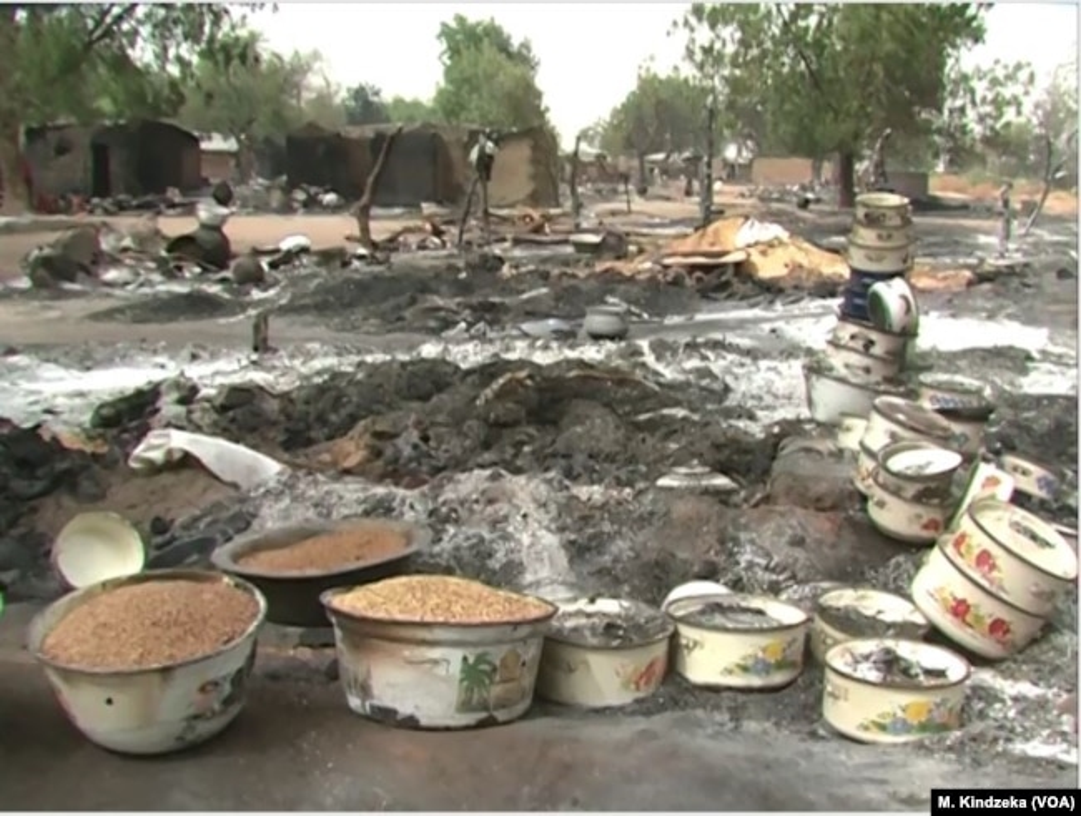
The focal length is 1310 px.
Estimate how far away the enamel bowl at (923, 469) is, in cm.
458.6
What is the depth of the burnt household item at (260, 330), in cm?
871.1
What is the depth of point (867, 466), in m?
4.785
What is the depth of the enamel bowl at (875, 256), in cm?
630.5
